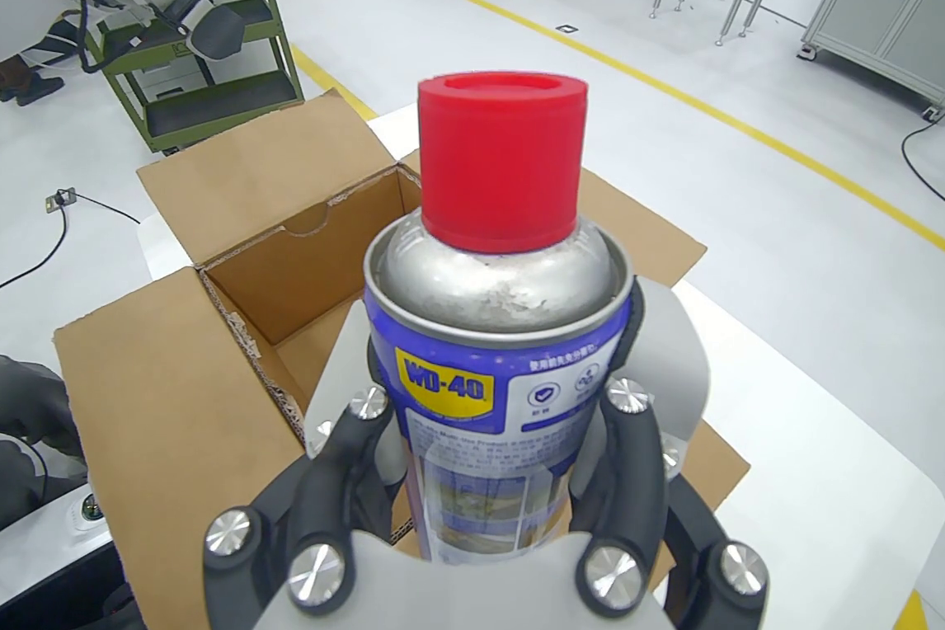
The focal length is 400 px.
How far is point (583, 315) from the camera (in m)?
0.08
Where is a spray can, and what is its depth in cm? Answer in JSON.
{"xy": [498, 300], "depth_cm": 7.6}
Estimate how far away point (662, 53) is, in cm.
250.6
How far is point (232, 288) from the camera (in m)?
0.39
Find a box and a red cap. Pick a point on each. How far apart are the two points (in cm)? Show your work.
Box: at (190, 378), depth ≈ 28.4 cm
Red cap: at (501, 139), depth ≈ 6.7 cm
Offset in the image plane ≈ 23.8 cm
Depth offset = 28.4 − 6.7 = 21.7 cm
Distance = √(offset in the image plane² + depth offset²) = √(23.8² + 21.7²) = 32.2 cm
